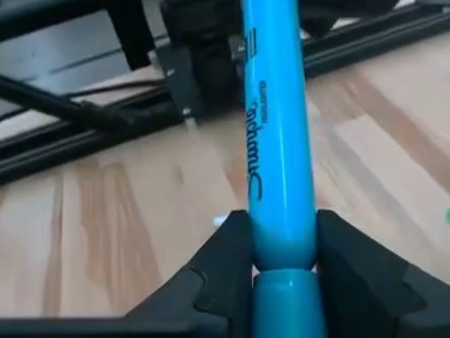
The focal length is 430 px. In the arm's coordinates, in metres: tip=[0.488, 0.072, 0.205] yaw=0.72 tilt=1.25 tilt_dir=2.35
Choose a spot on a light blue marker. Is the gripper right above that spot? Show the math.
Light blue marker: pixel (272, 137)
Where the gripper would land: (282, 223)
Error right in the image: about 0.000 m
Error up in the image: about 0.013 m
Image right, in the arm's axes = (cos(yaw), sin(yaw)) = (cos(0.72), sin(0.72)) = (0.752, 0.659)
Image up, in the arm's axes = (-sin(yaw), cos(yaw)) = (-0.659, 0.752)
Move = error right * image right + error up * image up = 0.000 * (0.752, 0.659) + 0.013 * (-0.659, 0.752) = (-0.009, 0.010) m
New position = tip + move = (0.488, 0.072) + (-0.009, 0.010) = (0.479, 0.082) m
Distance to move = sqrt((-0.009)^2 + 0.010^2) = 0.013 m
Lined up (within 0.02 m)? 0.013 < 0.02, so yes
